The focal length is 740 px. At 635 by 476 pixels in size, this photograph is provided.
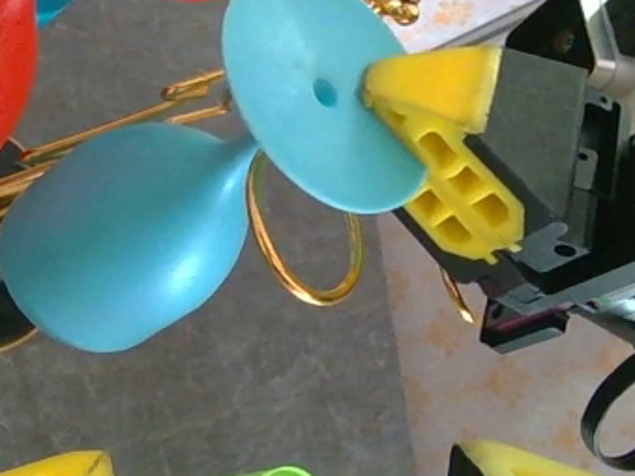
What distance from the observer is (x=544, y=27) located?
28.5 centimetres

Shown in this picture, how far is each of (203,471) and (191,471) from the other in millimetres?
12

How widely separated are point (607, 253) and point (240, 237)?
0.12 metres

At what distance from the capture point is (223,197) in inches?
9.61

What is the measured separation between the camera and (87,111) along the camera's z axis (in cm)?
56.8

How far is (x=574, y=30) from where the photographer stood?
0.27m

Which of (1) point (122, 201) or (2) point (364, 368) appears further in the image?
(2) point (364, 368)

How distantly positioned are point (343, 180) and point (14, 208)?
166mm

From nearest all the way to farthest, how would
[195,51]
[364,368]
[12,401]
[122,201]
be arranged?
[122,201]
[12,401]
[195,51]
[364,368]

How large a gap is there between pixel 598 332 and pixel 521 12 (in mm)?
390

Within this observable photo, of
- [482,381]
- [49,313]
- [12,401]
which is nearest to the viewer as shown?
[49,313]

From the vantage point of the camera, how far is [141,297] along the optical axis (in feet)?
0.86

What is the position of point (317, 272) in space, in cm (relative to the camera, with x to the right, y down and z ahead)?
(-0.1, 3.6, 77.9)

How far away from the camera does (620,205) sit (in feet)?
0.71

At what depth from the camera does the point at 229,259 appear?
265mm

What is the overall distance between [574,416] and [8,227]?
68.0cm

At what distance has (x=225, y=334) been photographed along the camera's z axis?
0.63 m

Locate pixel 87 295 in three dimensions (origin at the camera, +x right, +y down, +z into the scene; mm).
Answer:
(-85, 21, 268)

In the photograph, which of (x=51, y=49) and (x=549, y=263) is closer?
(x=549, y=263)

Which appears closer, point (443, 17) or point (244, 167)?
point (244, 167)

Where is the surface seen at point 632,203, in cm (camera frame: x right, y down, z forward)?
(8.9, -1.0, 21.3)

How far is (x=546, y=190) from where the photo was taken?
0.20 metres

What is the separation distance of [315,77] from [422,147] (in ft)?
0.12
